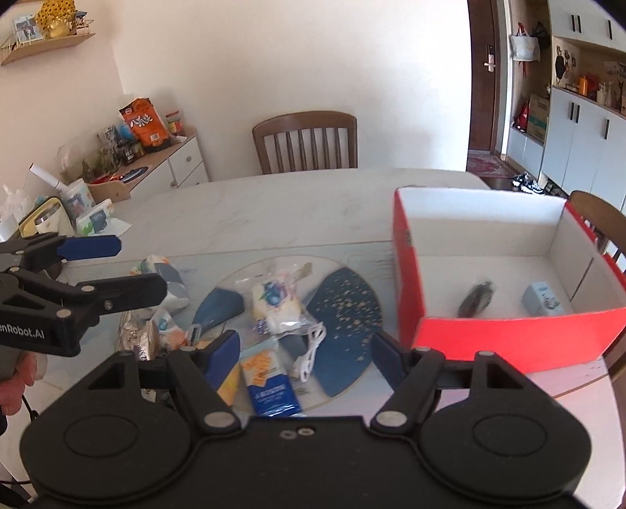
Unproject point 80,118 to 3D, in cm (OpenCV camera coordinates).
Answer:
(-92.4, -61.0, 80.0)

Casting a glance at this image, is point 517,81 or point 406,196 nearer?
point 406,196

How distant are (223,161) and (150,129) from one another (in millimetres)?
411

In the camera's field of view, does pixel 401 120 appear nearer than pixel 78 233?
No

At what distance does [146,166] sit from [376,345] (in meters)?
1.073

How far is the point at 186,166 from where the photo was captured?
1.151m

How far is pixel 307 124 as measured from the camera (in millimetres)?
1149

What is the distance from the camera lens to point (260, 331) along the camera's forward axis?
31.5 cm

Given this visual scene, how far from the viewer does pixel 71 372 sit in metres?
0.312

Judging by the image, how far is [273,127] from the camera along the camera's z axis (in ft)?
3.771

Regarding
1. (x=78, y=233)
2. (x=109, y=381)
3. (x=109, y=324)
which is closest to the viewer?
(x=109, y=381)

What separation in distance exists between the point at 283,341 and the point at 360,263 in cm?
16.3

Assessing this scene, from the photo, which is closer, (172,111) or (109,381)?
(109,381)

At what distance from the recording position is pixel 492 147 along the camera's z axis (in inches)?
99.76

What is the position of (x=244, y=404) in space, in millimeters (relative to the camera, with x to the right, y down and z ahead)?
(-64, 141, 274)

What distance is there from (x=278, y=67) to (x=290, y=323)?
1.155 metres

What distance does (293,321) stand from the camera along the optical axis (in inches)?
12.41

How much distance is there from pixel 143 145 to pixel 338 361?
124.9 cm

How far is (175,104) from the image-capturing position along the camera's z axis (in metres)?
1.122

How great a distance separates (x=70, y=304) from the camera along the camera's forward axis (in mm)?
105

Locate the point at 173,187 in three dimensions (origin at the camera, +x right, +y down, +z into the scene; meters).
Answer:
(-0.532, -0.321, 1.050)

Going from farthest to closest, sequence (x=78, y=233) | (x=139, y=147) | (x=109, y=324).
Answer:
1. (x=139, y=147)
2. (x=78, y=233)
3. (x=109, y=324)

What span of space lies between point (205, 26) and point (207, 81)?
27.3 centimetres
